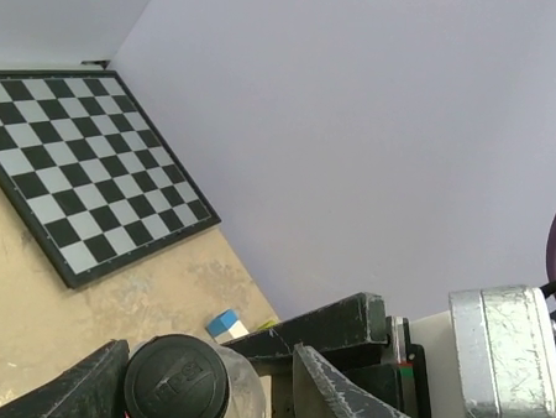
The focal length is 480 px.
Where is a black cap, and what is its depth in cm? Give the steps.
Location: (177, 377)
Edge pixels: (125, 390), (229, 390)
Size in pixels = 229 - 125 = 104 px
Physical size ≈ 2.8 cm
Distance = focal length · physical size / size in pixels = 480 · 2.8 / 104 = 12.9 cm
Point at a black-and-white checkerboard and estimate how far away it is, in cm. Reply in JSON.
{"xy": [82, 163], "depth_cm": 65.6}
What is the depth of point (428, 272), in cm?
68.2
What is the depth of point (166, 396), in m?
0.130
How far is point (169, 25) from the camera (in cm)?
78.3
